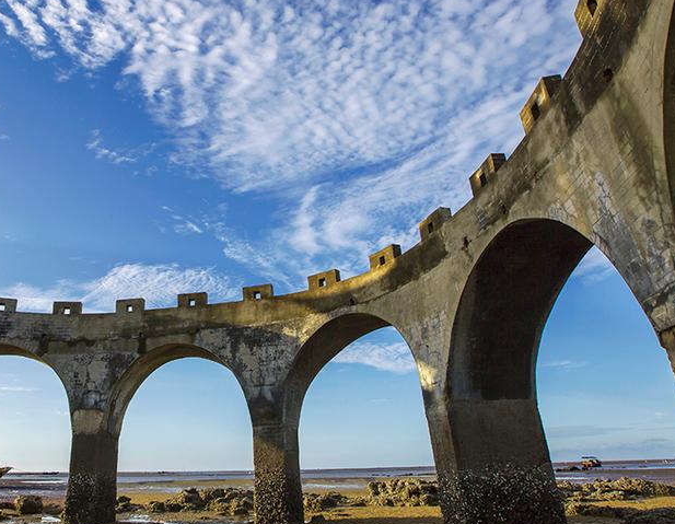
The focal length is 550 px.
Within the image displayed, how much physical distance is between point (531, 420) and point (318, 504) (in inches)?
452

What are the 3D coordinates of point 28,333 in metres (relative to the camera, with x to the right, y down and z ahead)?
(-8.99, 2.07, 15.31)

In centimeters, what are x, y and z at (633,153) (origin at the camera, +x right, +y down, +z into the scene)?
(322, -120, 626)

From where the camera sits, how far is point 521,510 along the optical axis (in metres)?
10.5

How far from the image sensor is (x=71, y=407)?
14.9 m

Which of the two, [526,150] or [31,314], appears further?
[31,314]

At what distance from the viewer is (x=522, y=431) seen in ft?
36.3

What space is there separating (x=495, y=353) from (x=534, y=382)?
977mm

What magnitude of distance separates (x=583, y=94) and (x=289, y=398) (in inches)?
400

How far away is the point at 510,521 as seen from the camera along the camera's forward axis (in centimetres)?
1046

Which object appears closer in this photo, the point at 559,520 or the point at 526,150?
the point at 526,150

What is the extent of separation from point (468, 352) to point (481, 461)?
199 cm

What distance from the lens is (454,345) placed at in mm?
11014

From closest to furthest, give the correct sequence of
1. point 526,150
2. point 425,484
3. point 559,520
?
point 526,150
point 559,520
point 425,484

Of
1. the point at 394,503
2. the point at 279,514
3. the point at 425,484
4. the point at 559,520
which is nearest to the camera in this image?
the point at 559,520

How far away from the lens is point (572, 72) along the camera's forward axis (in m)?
7.21

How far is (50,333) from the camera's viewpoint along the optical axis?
50.6 feet

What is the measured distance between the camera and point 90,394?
49.0 feet

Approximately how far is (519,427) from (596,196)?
5721 millimetres

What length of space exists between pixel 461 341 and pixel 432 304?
3.52ft

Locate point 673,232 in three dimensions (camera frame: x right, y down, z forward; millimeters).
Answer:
(3343, -309, 5809)

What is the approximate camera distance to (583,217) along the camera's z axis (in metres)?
7.36

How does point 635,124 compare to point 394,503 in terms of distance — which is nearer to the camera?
point 635,124
